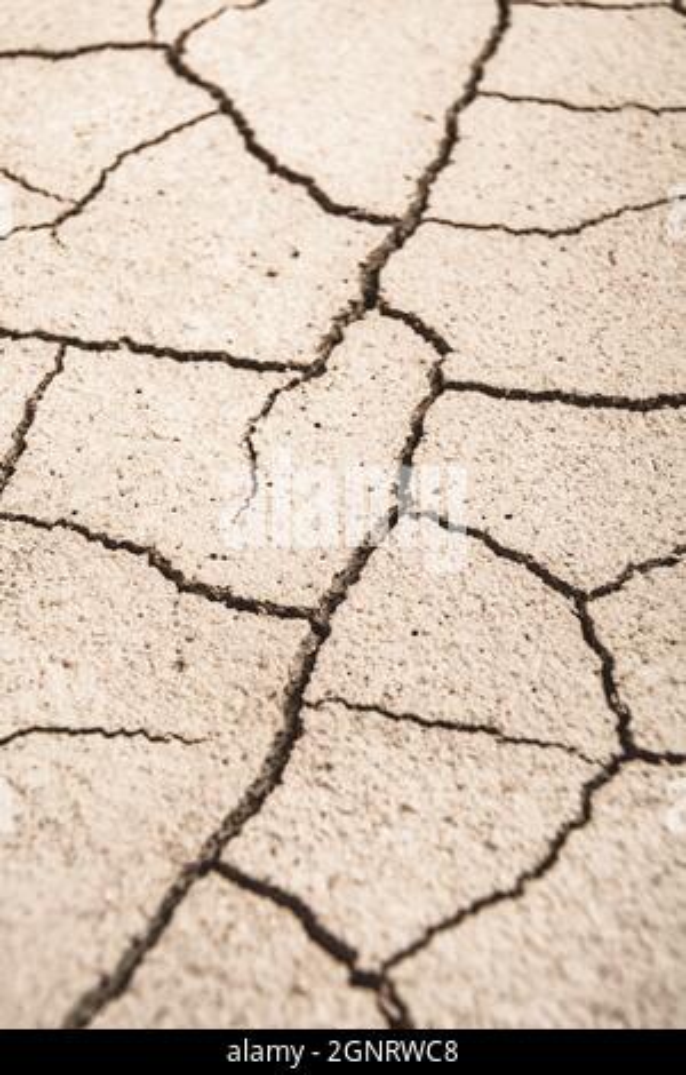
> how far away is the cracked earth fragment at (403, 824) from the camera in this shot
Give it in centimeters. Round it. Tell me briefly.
Roughly 45 centimeters from the viewpoint.
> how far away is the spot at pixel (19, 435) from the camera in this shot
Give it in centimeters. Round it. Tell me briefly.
Roughly 55 centimeters from the viewpoint.
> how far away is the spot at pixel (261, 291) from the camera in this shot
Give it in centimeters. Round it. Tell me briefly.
Roughly 59 centimeters from the viewpoint.
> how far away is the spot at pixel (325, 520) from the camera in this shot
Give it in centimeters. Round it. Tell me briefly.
Roughly 52 centimeters from the viewpoint.
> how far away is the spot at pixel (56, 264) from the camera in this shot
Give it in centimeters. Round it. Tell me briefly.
Roughly 60 centimeters from the viewpoint.
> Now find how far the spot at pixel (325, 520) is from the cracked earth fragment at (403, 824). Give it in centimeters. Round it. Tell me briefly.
13 centimeters or so.
